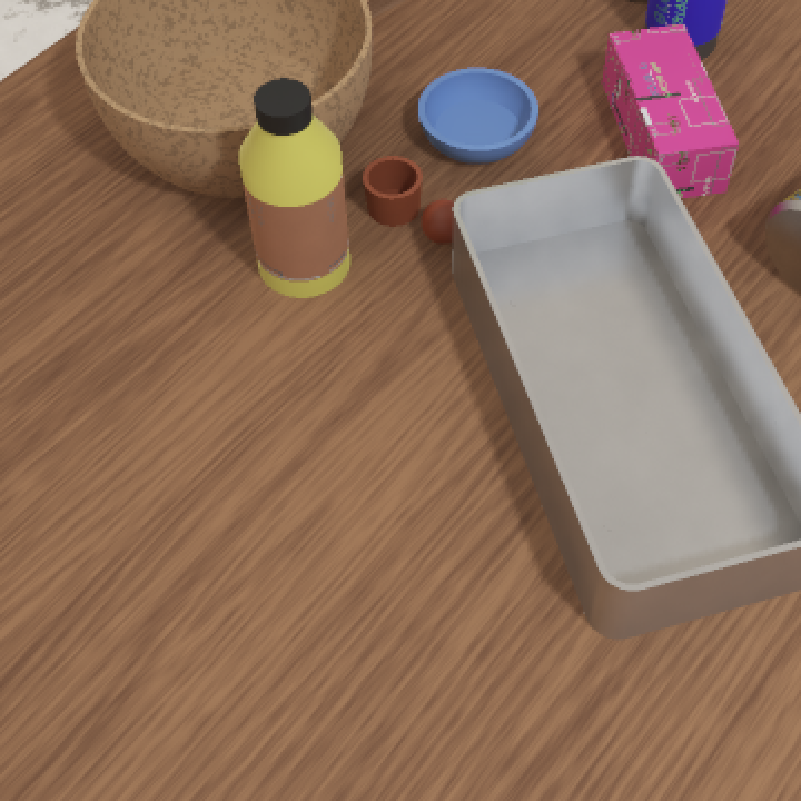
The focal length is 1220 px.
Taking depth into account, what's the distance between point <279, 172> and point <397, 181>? 0.14 meters
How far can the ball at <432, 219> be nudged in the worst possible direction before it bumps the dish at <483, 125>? 0.04 meters
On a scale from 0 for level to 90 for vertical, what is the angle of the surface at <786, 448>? 90°
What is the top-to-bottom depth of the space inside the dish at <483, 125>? 0.02 meters
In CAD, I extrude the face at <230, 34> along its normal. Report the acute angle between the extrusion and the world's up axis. 61°
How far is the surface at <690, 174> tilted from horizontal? 90°
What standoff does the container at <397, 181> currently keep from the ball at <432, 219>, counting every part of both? 0.01 meters
